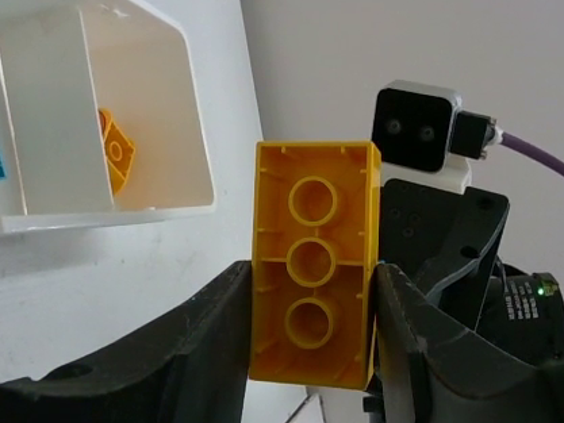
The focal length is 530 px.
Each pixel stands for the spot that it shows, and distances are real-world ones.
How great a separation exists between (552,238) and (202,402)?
30.44 inches

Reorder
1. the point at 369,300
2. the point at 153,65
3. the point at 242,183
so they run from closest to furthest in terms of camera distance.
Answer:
the point at 369,300, the point at 153,65, the point at 242,183

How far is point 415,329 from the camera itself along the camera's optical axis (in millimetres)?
92

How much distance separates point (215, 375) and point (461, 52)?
2.623 ft

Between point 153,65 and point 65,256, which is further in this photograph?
point 153,65

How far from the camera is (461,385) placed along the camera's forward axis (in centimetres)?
6.3

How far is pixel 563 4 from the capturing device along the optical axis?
2.457 ft

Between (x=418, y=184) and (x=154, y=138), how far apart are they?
22.2 cm

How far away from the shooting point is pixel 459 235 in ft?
0.708

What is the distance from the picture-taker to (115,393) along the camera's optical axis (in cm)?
5.7

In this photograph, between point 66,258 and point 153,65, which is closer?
point 66,258

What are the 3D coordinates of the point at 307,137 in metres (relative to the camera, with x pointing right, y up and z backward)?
(0.044, 0.121, -0.866)

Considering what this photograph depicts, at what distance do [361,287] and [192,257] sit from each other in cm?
42.8

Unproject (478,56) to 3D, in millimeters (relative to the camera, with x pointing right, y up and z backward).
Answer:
(301, 239, -782)

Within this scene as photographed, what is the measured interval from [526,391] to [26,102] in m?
0.358

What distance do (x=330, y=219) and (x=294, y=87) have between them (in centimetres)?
77.1

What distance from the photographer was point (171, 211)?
0.336 metres

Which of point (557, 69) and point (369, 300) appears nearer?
point (369, 300)

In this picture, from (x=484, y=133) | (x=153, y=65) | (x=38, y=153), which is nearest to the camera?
(x=484, y=133)

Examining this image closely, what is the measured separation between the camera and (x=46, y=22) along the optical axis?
1.094ft

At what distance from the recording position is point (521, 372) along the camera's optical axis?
7.0 centimetres

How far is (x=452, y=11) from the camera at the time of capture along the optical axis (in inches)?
31.34

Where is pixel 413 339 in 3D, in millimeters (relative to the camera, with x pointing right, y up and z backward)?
(22, -22, -88)
